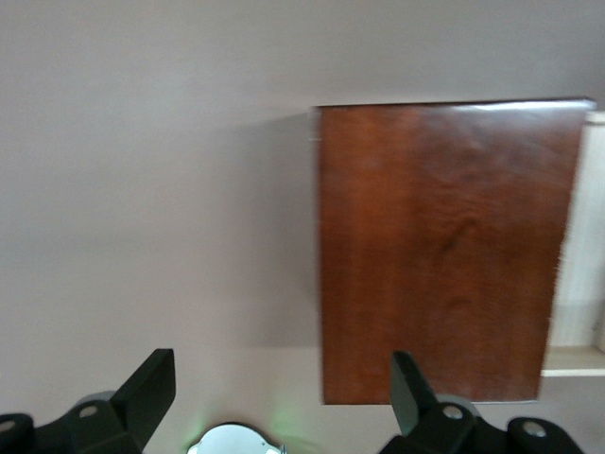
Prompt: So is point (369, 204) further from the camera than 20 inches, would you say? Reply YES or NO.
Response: NO

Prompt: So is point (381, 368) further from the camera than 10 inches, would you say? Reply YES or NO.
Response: YES

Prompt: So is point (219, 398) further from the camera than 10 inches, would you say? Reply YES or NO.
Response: YES

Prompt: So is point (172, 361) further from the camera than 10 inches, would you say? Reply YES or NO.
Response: NO

